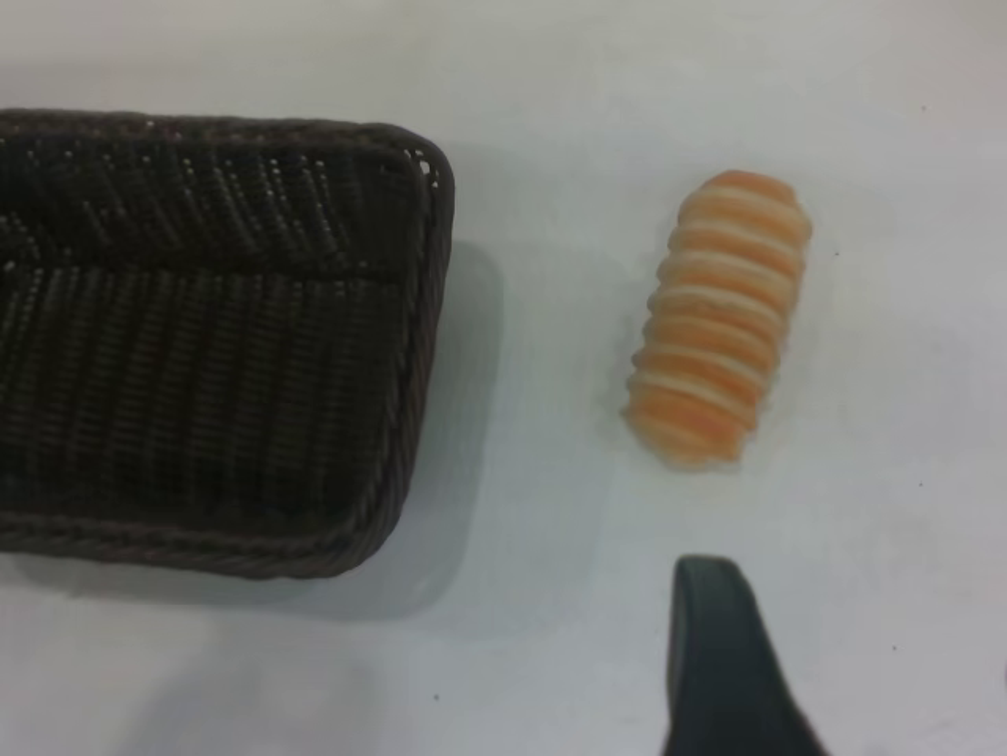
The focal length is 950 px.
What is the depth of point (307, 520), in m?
0.44
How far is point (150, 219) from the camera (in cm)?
48.1
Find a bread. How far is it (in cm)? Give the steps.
Pixel: (721, 303)
Edges: (652, 298), (783, 338)
Apparent size = √((783 - 652)² + (338 - 298)²) = 137 px
Real size ≈ 5.9 cm
Depth = focal length · real size / apparent size = 950 · 5.9 / 137 = 40.9 cm
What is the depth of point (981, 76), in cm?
49.2
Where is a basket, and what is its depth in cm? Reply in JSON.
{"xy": [222, 284], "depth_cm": 50.5}
